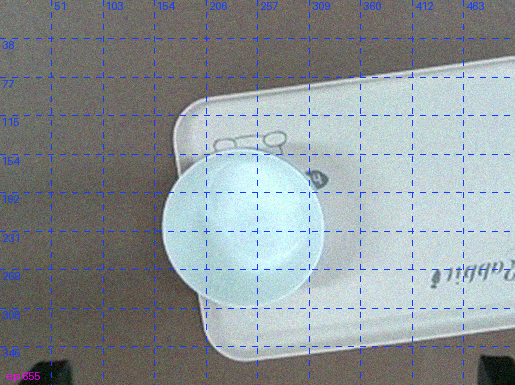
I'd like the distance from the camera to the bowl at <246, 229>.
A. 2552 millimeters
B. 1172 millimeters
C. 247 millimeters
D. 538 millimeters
D.
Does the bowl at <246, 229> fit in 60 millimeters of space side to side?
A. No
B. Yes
A.
